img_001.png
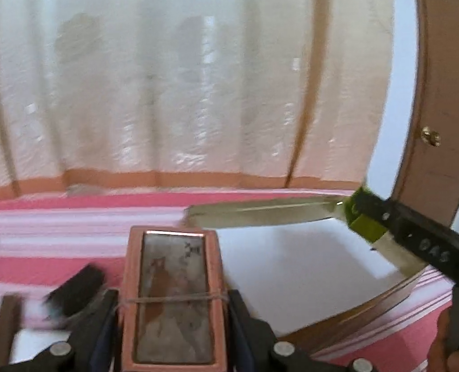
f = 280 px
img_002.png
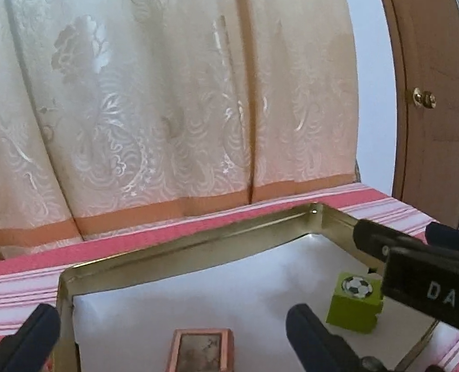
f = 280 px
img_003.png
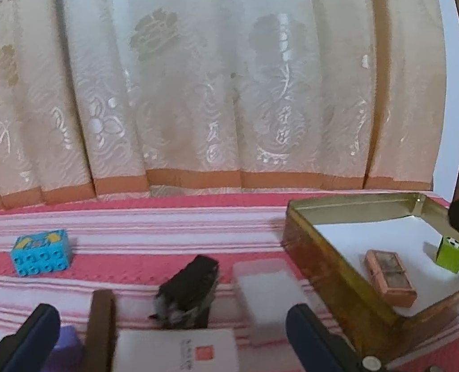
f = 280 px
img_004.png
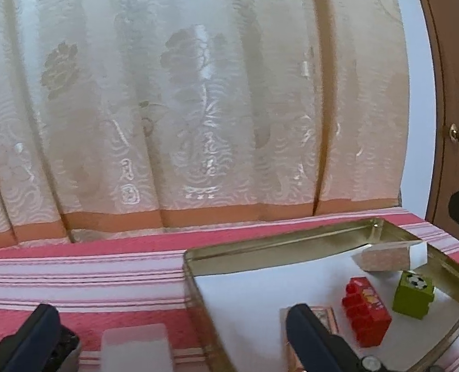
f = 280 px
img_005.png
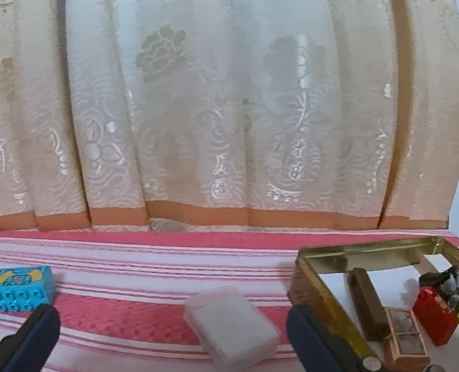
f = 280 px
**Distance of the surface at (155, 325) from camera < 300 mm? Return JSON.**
{"result": true}

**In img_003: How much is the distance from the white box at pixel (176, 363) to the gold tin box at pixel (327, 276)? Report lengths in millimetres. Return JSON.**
{"result_mm": 151}

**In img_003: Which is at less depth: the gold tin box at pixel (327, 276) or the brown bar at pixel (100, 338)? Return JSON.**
{"result": "brown bar"}

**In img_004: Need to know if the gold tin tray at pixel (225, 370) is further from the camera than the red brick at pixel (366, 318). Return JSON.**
{"result": false}

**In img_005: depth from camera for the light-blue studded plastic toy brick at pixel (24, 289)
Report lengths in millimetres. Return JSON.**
{"result_mm": 189}

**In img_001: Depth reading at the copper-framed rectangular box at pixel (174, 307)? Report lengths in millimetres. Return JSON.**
{"result_mm": 93}

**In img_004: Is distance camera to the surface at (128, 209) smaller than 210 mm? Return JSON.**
{"result": false}

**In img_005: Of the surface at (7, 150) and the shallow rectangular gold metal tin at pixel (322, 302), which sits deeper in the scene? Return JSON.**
{"result": "surface at (7, 150)"}

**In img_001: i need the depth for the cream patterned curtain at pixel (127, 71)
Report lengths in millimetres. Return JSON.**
{"result_mm": 352}

